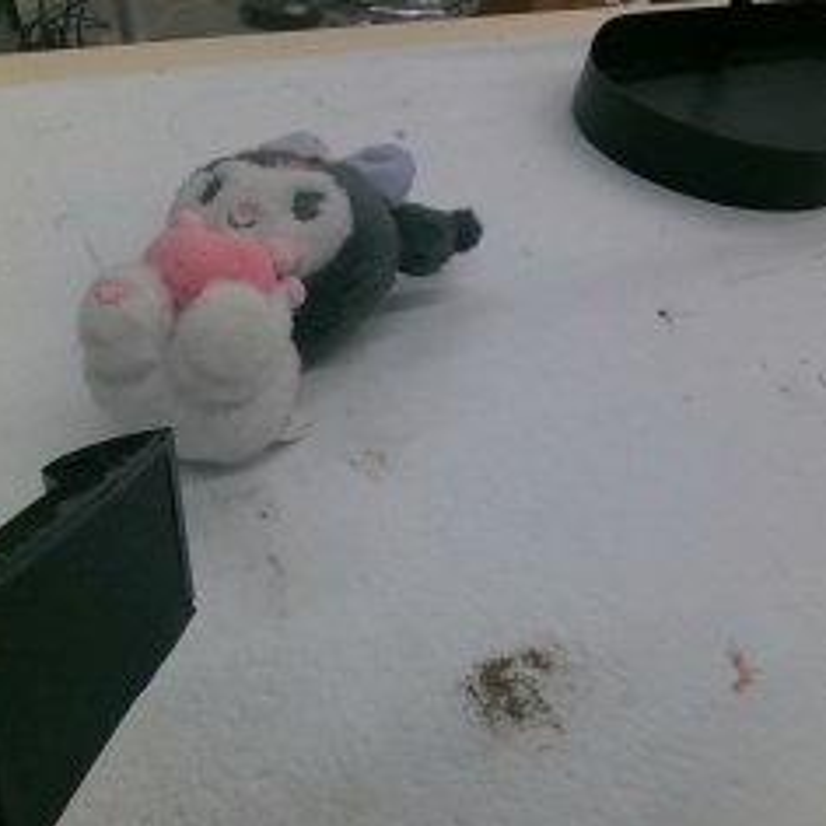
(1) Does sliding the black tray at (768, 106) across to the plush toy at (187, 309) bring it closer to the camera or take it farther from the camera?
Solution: closer
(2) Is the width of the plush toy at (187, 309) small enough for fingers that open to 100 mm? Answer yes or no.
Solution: Yes
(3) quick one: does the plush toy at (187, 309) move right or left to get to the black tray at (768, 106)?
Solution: right
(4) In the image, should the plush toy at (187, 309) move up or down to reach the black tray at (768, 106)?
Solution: up
